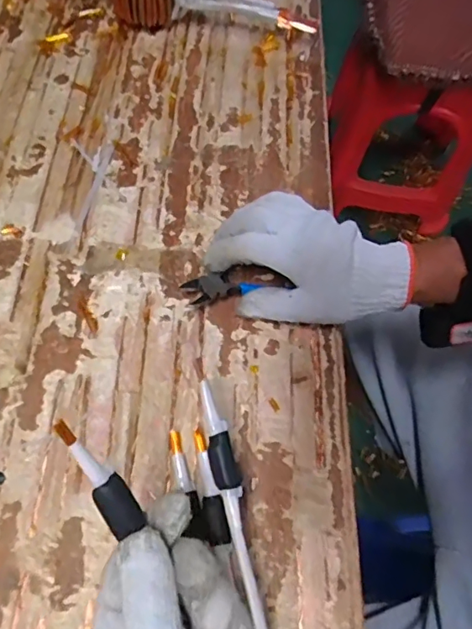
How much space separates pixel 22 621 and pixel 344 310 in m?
0.314

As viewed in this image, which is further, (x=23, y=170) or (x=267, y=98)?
(x=267, y=98)

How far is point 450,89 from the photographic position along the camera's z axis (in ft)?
3.348

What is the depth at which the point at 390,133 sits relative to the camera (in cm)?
158.4

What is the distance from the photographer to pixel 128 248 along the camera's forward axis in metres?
0.462

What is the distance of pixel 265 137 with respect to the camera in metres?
0.523

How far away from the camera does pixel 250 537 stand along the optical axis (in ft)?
1.238

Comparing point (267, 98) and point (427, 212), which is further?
point (427, 212)

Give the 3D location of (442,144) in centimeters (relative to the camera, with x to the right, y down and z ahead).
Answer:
(65.5, -54.1, 159.2)

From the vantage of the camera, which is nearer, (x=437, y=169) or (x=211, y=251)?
(x=211, y=251)

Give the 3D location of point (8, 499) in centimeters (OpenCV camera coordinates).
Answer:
(-16.5, 13.3, 37.9)

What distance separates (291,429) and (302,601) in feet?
0.373

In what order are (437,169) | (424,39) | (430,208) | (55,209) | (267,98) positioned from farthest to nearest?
1. (437,169)
2. (430,208)
3. (424,39)
4. (267,98)
5. (55,209)

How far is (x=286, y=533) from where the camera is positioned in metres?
0.378

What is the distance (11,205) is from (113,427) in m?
0.237

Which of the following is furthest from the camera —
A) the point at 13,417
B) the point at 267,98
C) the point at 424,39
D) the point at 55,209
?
the point at 424,39

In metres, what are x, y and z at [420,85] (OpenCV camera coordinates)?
(0.379, -0.472, 1.018)

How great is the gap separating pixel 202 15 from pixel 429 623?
0.662 metres

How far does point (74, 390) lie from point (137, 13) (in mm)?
432

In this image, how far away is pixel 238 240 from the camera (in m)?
0.410

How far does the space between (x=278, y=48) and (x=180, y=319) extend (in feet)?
1.223

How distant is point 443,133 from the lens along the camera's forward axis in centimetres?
156.4

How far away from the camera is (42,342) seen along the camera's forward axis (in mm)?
424
